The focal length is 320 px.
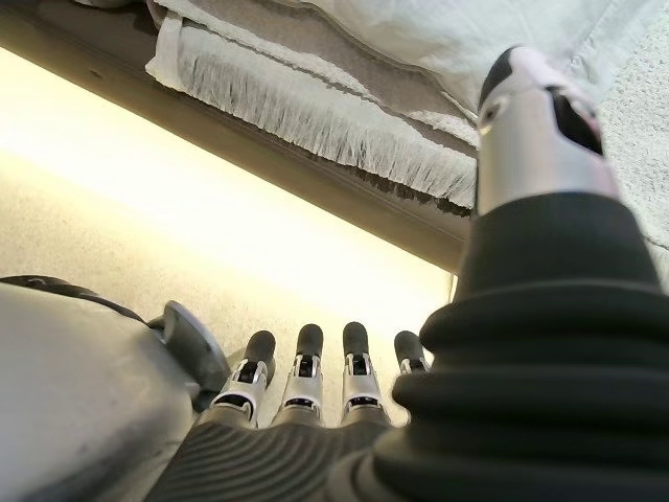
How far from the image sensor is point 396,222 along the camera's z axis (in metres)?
0.38

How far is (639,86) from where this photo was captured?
302mm

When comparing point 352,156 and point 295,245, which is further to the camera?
point 295,245

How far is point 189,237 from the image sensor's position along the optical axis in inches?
17.31

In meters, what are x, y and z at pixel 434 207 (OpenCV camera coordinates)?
(0.120, -0.052, 0.354)

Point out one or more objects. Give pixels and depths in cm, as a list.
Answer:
- fringed bed skirt [313, 120]: 31.3 cm

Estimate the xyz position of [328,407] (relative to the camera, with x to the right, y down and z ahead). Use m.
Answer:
(0.003, 0.204, 0.422)

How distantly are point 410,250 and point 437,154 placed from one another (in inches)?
5.86

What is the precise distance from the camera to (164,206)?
0.44 metres

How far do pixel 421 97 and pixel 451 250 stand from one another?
188mm

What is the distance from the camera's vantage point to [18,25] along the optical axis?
0.31 metres

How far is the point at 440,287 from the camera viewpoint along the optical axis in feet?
1.68

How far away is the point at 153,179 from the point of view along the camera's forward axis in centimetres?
44.8

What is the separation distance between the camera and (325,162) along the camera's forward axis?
345 mm

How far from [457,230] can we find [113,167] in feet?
1.50

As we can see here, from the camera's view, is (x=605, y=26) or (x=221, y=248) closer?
(x=605, y=26)

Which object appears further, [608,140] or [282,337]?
[282,337]

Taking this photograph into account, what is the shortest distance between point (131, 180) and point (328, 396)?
40.0 centimetres
